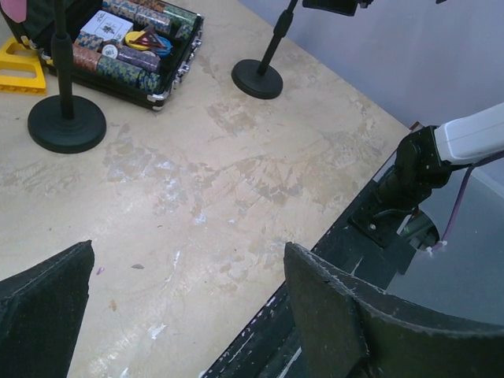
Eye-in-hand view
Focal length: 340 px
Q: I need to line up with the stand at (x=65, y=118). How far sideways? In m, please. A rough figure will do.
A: left 0.20 m
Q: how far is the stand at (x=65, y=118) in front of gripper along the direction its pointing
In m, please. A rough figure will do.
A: roughly 0.32 m
